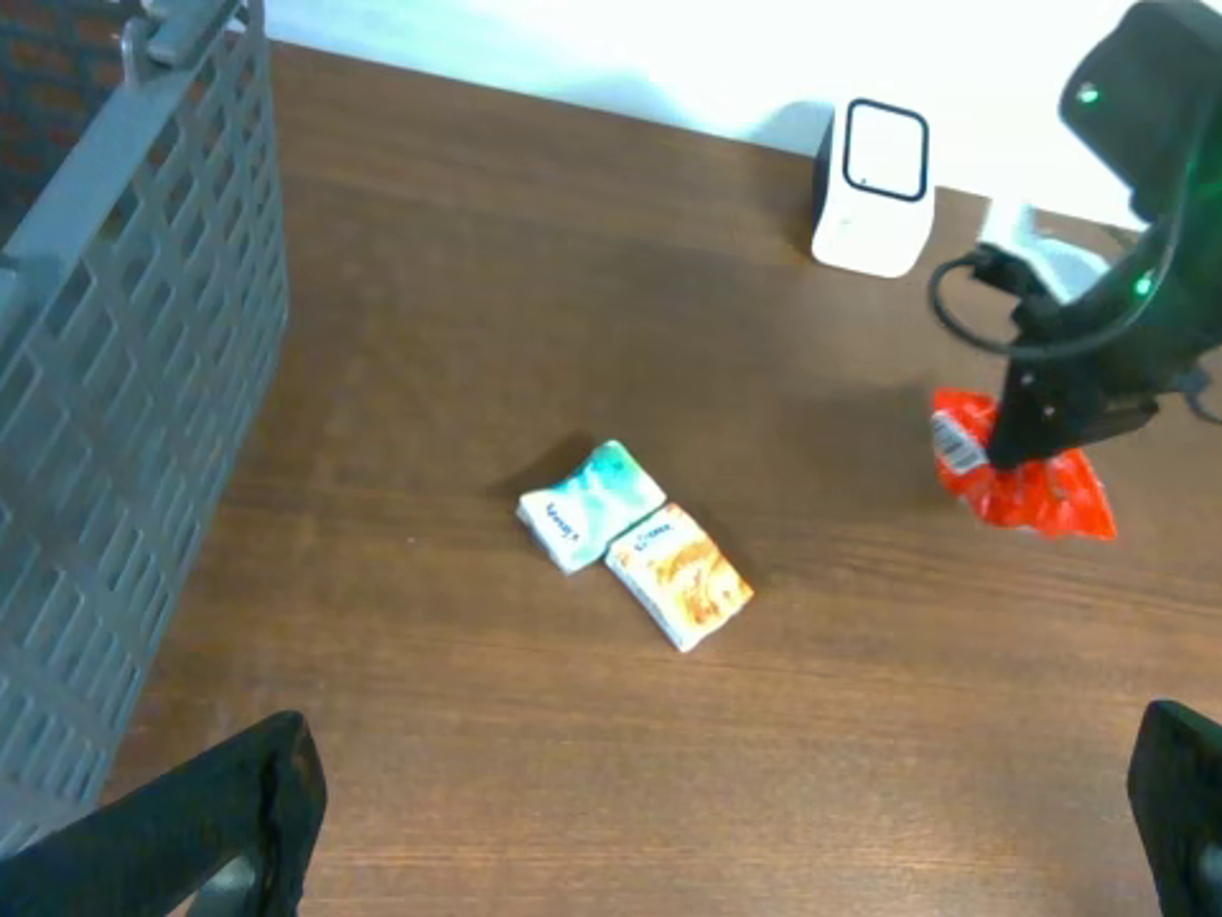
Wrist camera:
Operator: Is the white barcode scanner more likely than the yellow chip bag near 665,559 to fit entirely within the robot hand?
Robot: no
Operator: Could the gripper sweep through the whole left half of the photo and hit the white barcode scanner?
Robot: no
Operator: To keep a napkin apart from the red bag near 1045,497, which side of the photo, left or right, should it be placed on?
Robot: left
Operator: Does the yellow chip bag near 665,559 need a smaller clear spot on the shelf than the white barcode scanner before the robot sets it down?
Robot: yes
